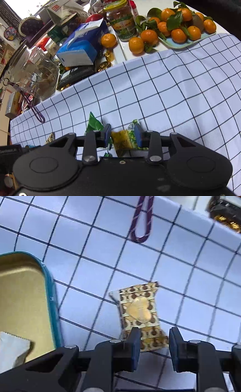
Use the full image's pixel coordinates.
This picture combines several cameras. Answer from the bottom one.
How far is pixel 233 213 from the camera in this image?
228 millimetres

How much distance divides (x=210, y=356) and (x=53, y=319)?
0.474 feet

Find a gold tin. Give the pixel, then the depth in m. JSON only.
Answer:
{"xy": [51, 297], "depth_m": 0.194}

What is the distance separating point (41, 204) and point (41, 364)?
19.3 cm

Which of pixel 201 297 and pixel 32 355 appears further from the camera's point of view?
pixel 201 297

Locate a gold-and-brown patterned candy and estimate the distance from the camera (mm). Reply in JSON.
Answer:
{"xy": [139, 309], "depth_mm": 199}

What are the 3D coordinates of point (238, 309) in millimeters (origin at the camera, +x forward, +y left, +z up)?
(222, -142, -21)

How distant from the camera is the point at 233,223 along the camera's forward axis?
23.3 centimetres

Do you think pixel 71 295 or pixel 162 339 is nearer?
pixel 162 339

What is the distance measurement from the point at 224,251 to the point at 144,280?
99 millimetres

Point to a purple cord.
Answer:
[145,213]

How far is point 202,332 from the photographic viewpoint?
0.214 metres

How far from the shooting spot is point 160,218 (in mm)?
209

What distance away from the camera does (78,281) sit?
8.83 inches

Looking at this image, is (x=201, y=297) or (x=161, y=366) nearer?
(x=161, y=366)

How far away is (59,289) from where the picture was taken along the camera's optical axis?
0.731ft

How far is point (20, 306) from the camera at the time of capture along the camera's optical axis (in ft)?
0.701

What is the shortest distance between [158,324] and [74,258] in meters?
0.115

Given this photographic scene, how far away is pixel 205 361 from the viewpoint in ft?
0.256

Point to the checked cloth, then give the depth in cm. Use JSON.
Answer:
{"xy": [208, 275], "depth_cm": 22.4}

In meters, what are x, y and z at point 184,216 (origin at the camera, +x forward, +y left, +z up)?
(0.203, -0.067, 0.084)
